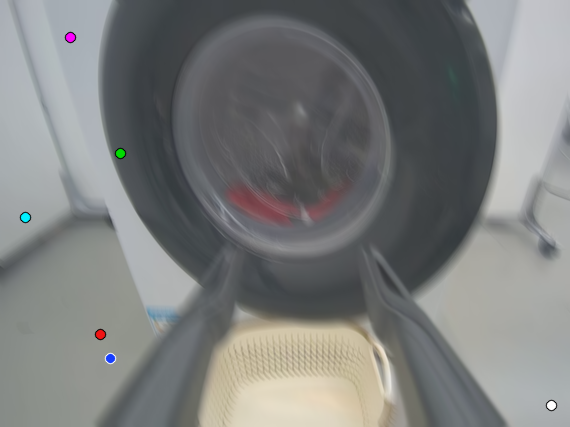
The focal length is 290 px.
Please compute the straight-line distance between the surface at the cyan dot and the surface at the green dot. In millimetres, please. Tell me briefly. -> Somewhere around 856 millimetres.
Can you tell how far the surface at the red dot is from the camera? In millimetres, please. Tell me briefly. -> That's 715 millimetres.
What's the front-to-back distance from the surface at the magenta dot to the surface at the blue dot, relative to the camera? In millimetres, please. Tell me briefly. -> That's about 242 millimetres.
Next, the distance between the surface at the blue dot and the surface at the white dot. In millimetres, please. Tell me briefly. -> Estimated: 915 millimetres.
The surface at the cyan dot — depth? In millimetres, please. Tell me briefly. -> I'd say 1003 millimetres.
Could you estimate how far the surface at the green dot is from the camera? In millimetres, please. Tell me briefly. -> 435 millimetres from the camera.
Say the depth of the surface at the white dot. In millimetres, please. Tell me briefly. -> Roughly 478 millimetres from the viewpoint.
